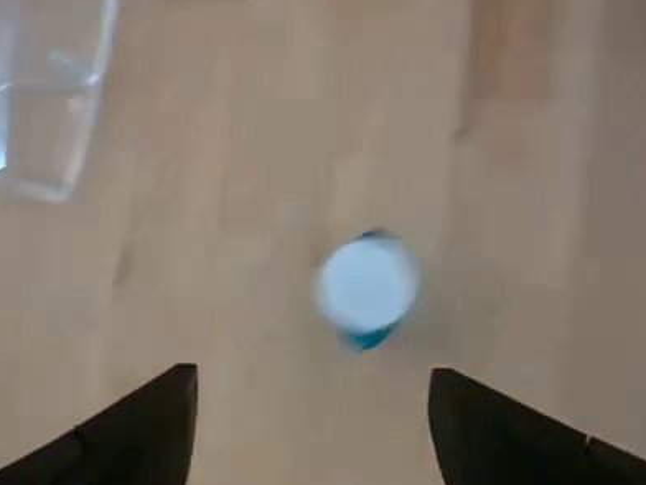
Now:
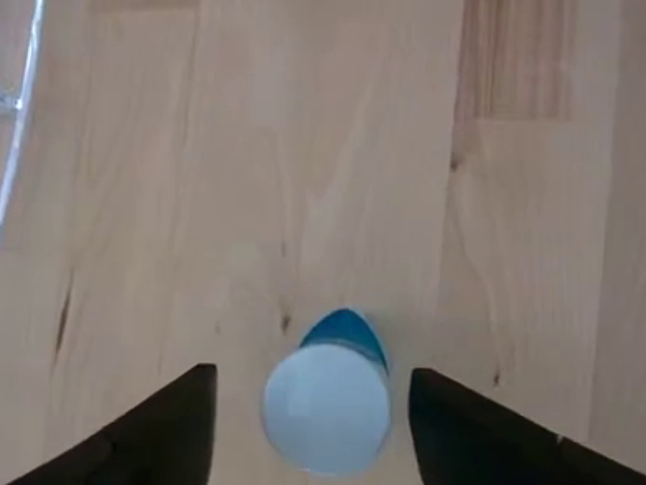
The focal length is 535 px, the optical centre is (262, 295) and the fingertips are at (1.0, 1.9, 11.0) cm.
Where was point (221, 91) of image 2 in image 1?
[264, 74]
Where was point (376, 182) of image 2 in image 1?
[394, 148]
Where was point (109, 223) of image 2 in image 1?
[168, 178]
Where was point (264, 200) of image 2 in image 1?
[299, 161]
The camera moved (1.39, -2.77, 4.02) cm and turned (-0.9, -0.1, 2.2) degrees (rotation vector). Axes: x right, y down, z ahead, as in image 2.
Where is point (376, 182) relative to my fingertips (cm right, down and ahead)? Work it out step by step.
In image 1: (394, 148)
Lens distortion: small
With the camera's turn undone = (394, 148) rotated by (0.9, 0.1, -2.2) degrees = (390, 134)
Shift in y = 134 - 182 = -48 px
Pixels from centre = 134 - 295 = -161 px
Depth = (focal length × move down - pixels from centre × move ahead) / shift = (535 × (-2.77) - (-161) × 4.02) / (-48) = (-1481.95 - (-647.22)) / (-48) = -834.73 / (-48) = 17.4 cm
Right of the camera = (x - centre x) × depth / focal length = (376 - 262) × 17.4 / 535 = 3.7 cm
Down from the camera = (y - centre y) × depth / focal length = (182 - 295) × 17.4 / 535 = -3.7 cm
From the fingertips = (right, down, depth) - fingertips = (3.7, -3.7, 17.4) - (1.0, 1.9, 11.0) = (2.7, -5.6, 6.4) cm
Between the fingers? no
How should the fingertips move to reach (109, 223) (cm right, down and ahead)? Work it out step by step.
In image 1: (168, 178)
Lens distortion: small
With the camera's turn undone = (168, 178) rotated by (0.9, 0.1, -2.2) degrees = (164, 173)
Shift in x = 164 - 109 = 55 px
Pixels from centre = 164 - 262 = -98 px
Depth = (focal length × move right - pixels from centre × move ahead) / shift = (535 × 1.39 - (-98) × 4.02) / 55 = (743.65 - (-393.96)) / 55 = 1137.61 / 55 = 20.7 cm
Right of the camera = (x - centre x) × depth / focal length = (109 - 262) × 20.7 / 535 = -5.9 cm
Down from the camera = (y - centre y) × depth / focal length = (223 - 295) × 20.7 / 535 = -2.8 cm
From the fingertips = (right, down, depth) - fingertips = (-5.9, -2.8, 20.7) - (1.0, 1.9, 11.0) = (-6.9, -4.7, 9.7) cm
Between the fingers? no
